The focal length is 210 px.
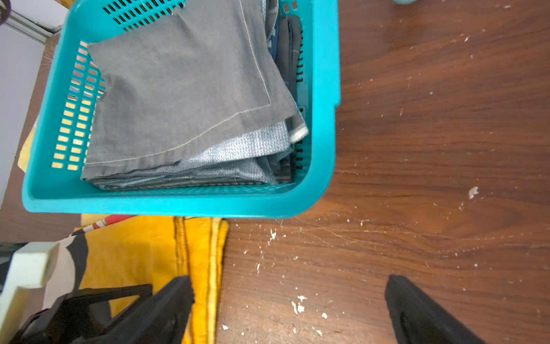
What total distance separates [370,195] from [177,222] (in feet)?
0.78

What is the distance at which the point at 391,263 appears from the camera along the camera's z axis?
7.67 inches

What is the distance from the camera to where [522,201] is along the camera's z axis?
0.557 feet

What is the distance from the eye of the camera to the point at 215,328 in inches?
9.56

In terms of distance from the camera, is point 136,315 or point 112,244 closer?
point 136,315

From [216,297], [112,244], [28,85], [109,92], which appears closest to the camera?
[216,297]

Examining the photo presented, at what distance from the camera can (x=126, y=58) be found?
0.913 ft

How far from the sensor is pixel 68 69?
27.4cm

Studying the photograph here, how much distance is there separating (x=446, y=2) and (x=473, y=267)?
237 millimetres

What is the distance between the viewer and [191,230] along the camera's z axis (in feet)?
0.90

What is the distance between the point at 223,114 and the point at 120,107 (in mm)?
174

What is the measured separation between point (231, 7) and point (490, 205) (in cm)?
27.9

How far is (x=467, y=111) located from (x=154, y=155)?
1.052 ft

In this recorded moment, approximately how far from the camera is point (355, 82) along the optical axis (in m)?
0.23

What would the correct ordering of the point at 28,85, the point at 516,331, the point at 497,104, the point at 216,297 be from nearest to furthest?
the point at 516,331, the point at 497,104, the point at 216,297, the point at 28,85

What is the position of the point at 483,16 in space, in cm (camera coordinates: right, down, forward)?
(19.9, -13.8, 20.1)

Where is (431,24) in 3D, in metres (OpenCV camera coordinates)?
(0.160, -0.141, 0.216)

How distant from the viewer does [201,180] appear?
239 millimetres

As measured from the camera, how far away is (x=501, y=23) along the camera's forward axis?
195 mm

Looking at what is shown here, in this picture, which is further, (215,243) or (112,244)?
(112,244)

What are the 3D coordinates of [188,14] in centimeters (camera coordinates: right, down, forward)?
(-10.3, -17.3, 24.6)

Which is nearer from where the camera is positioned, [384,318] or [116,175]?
[384,318]

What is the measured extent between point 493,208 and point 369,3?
0.23 metres
